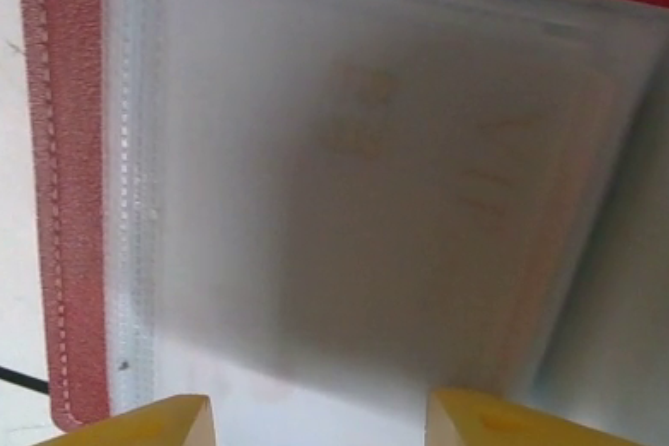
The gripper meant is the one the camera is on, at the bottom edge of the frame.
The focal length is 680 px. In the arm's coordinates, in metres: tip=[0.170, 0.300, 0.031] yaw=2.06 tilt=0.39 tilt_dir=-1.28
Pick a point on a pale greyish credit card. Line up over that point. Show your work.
Pale greyish credit card: at (442, 156)
Where the gripper would land: (341, 386)
Error right in the picture ≈ 0.013 m
Error up in the picture ≈ 0.039 m
Picture right, in the arm's axes = (cos(yaw), sin(yaw)) = (cos(2.06), sin(2.06)) = (-0.470, 0.883)
Picture up, in the arm's axes = (-sin(yaw), cos(yaw)) = (-0.883, -0.470)
Move = error right · picture right + error up · picture up = 0.013 · (-0.470, 0.883) + 0.039 · (-0.883, -0.470) = (-0.041, -0.007) m
Target = tip + move = (0.170, 0.300) + (-0.041, -0.007) = (0.129, 0.293) m
Distance to move = √((-0.041)² + (-0.007)²) = 0.042 m
Lined up already (within 0.02 m)? 0.042 ≥ 0.02, so no
